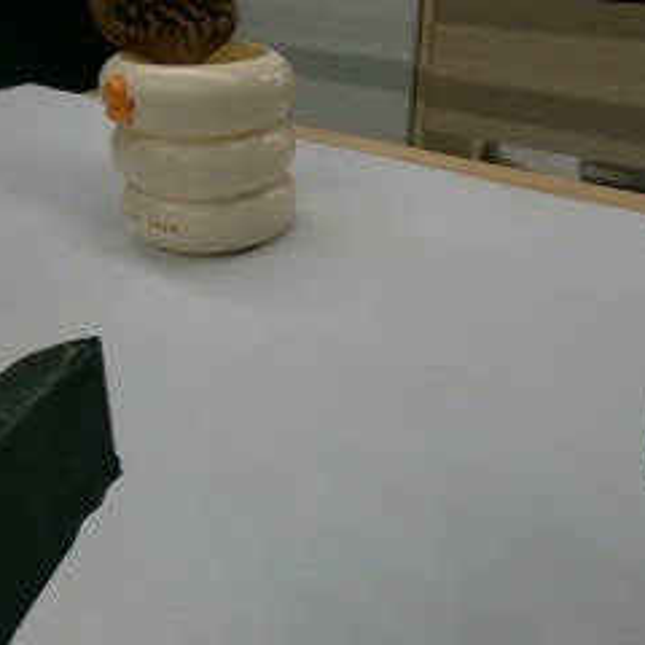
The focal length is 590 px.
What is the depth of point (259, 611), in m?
0.162
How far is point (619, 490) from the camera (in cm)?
19.7
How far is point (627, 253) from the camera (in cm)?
33.7
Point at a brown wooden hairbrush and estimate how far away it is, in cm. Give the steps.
Location: (170, 33)
Edge pixels: (103, 32), (232, 32)
Span in pixels = 232 - 103 = 129 px
Actual span ≈ 6.7 cm
Depth = focal length · actual span / span in pixels = 590 · 6.7 / 129 = 30.6 cm
